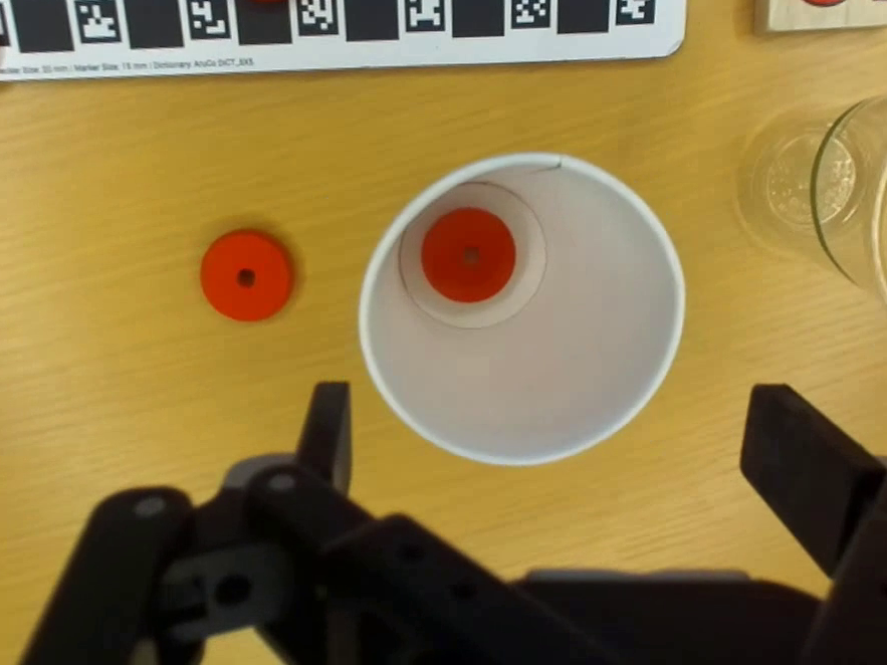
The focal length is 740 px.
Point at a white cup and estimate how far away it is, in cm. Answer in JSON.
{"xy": [517, 375], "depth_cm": 25.6}
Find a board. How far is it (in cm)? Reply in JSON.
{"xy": [98, 8], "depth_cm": 26.8}
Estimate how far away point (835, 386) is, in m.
0.33
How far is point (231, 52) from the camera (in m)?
0.28
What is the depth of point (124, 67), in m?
0.28
